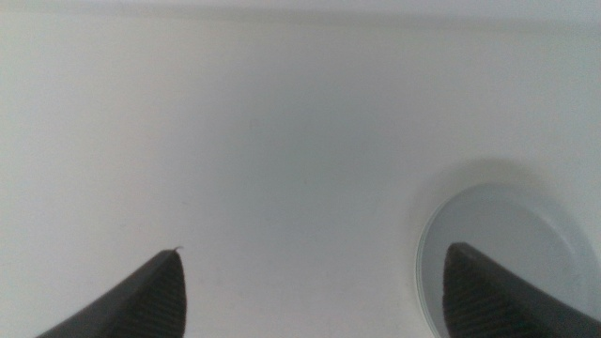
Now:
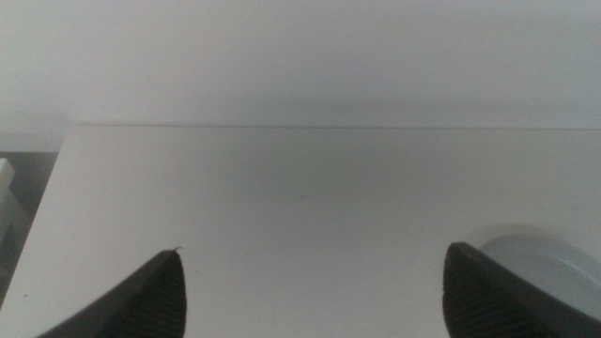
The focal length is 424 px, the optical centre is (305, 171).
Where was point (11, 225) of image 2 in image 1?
out of view
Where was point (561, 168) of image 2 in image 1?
[556, 76]
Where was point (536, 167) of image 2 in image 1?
[530, 74]
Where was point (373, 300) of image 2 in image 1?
[329, 251]
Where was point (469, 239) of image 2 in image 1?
[442, 172]
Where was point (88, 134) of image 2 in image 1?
out of view
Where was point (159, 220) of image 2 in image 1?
[64, 150]
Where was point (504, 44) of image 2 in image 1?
out of view
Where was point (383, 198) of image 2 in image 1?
[350, 118]
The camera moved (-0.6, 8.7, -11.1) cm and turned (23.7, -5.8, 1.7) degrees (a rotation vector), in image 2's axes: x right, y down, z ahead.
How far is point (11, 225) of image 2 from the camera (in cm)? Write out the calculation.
Match in image 1: out of view, so can't triangulate
Estimated depth ≈ 49.2 cm
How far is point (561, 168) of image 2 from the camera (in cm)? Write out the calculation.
Match in image 1: (556, 76)
Lens distortion: small
With the camera's turn undone = (556, 76) rotated by (-23.7, 5.8, -1.7) degrees = (615, 245)
Disparity in y = 245 - 168 = 77 px
Pixels from centre = 245 - 171 = 74 px
Depth = (focal length × move down - pixels from centre × move ahead) / disparity = (424 × 8.7 - 74 × (-11.1)) / 77 = (3688.8 - (-821.4)) / 77 = 4510.2 / 77 = 58.6 cm
